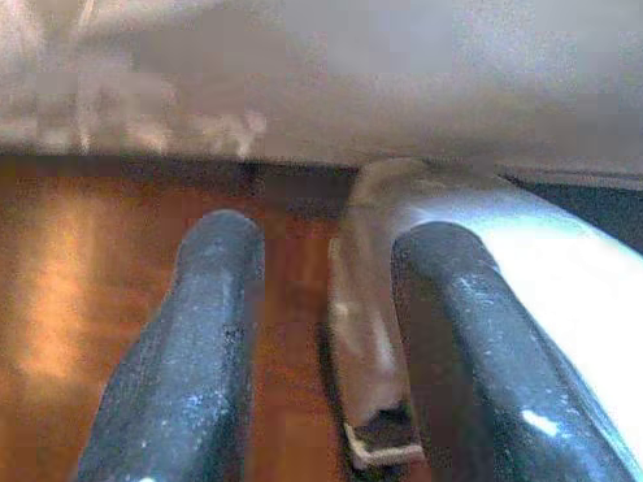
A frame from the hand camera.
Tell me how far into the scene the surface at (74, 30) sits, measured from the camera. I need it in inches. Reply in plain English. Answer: About 5.3 inches from the camera.
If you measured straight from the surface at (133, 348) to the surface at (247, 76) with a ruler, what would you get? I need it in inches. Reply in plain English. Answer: ~4.3 inches
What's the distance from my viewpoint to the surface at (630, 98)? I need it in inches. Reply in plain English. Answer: The depth is 6.3 inches.
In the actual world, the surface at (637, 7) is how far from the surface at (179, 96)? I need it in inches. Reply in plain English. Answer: Around 5.1 inches, point to point.
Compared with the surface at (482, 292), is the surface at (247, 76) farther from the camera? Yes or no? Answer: Yes.
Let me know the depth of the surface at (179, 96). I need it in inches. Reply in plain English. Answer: It's 6.6 inches away.
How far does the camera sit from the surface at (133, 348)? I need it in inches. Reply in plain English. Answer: The depth is 2.5 inches.
